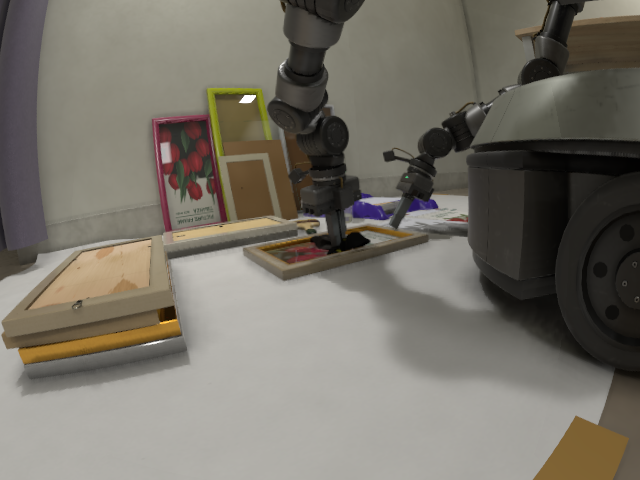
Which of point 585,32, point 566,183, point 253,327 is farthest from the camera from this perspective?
point 585,32

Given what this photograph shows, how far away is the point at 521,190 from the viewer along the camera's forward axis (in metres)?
0.244

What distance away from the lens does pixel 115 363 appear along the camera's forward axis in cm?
25.7

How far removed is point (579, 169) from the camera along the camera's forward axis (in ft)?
0.745

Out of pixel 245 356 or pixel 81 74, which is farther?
pixel 81 74

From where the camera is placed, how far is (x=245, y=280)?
1.651 feet

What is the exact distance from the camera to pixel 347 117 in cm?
137.2

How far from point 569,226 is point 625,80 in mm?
135

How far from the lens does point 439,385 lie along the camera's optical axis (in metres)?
0.219

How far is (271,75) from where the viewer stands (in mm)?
1135

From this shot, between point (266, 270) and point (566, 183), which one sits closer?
point (566, 183)

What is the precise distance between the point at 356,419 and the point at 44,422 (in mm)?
258

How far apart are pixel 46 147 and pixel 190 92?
1.776ft

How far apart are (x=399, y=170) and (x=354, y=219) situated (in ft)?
2.434

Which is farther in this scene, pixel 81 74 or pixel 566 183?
pixel 81 74

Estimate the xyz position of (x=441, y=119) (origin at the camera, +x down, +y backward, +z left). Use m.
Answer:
(-0.749, -1.774, -0.755)

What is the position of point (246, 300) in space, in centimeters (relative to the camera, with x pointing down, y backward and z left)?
(8.3, -42.1, 10.1)

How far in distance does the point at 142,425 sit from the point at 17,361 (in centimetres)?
23.3

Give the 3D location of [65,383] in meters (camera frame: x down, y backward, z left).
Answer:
(0.140, -0.217, 0.249)

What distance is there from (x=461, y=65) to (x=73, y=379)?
2477mm

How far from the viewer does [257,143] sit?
1.064m

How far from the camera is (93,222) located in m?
0.854

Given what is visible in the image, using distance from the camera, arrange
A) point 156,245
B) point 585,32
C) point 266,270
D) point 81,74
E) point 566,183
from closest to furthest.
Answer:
1. point 566,183
2. point 156,245
3. point 266,270
4. point 81,74
5. point 585,32
